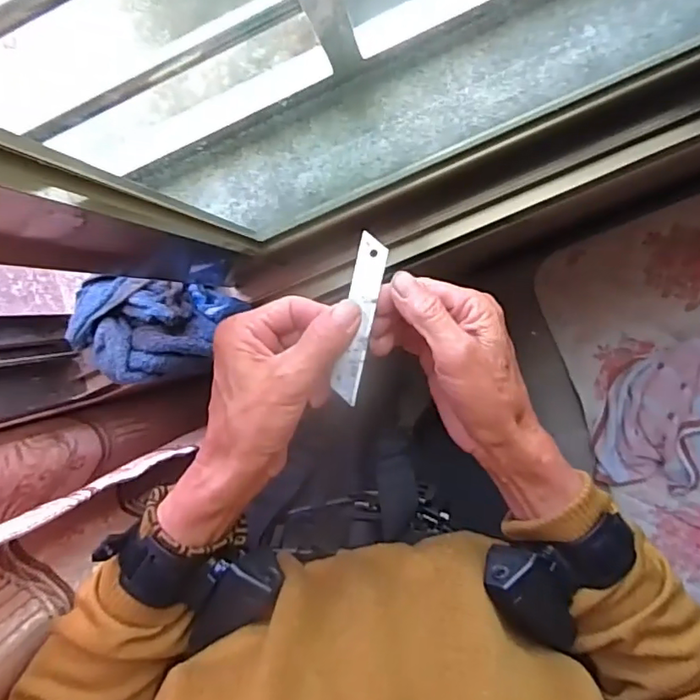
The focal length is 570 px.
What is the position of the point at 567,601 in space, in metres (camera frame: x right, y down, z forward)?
(0.137, 0.157, 0.363)

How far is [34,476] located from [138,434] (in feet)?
0.524

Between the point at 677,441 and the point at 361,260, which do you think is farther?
the point at 677,441

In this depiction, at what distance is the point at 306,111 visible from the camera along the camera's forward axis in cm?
56.7

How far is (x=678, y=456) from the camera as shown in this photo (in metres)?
0.891

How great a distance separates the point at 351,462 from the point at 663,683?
284 millimetres

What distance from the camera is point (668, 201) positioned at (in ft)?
3.041

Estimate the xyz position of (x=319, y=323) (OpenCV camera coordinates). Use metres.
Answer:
(-0.017, -0.016, 0.329)

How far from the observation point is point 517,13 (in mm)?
519

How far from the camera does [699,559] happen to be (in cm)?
95.1

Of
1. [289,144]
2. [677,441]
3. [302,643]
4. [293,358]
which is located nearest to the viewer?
[302,643]

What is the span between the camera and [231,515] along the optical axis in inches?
13.81

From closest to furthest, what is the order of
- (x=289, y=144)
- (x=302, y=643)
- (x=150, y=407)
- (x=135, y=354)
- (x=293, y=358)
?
1. (x=302, y=643)
2. (x=293, y=358)
3. (x=135, y=354)
4. (x=289, y=144)
5. (x=150, y=407)

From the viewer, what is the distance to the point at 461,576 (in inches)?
13.45

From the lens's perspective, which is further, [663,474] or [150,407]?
[663,474]

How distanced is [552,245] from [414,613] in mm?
854

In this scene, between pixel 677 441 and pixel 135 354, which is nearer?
pixel 135 354

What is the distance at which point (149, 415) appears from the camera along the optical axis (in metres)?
0.681

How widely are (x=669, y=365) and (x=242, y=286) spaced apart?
701 millimetres

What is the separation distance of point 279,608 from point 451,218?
1.155 ft

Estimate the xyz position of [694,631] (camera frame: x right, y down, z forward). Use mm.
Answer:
(209, 170, 350)

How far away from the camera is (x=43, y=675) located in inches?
13.73

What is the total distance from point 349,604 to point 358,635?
1.13 inches
